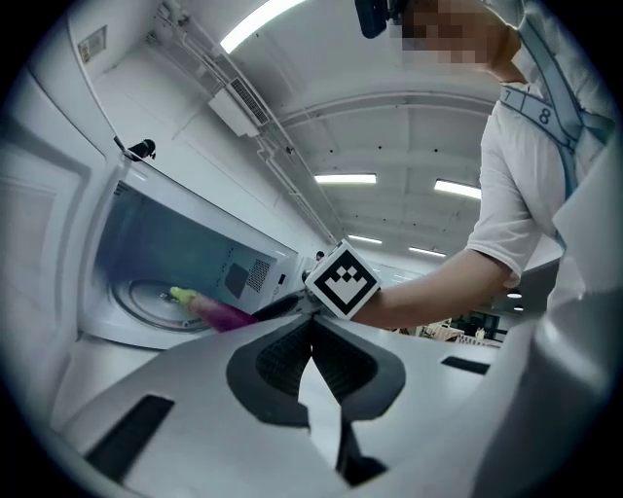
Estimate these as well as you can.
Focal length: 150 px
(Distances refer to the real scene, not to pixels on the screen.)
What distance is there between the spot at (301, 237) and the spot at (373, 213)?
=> 270 centimetres
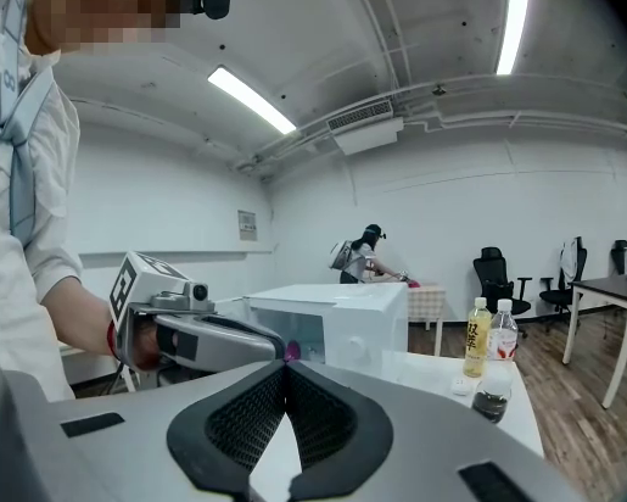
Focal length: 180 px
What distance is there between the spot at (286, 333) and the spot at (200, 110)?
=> 291 centimetres
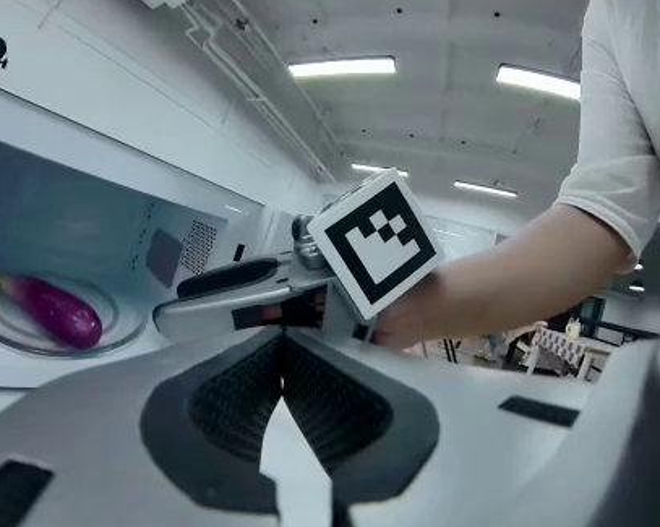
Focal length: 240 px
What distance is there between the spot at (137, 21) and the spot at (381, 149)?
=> 542 centimetres
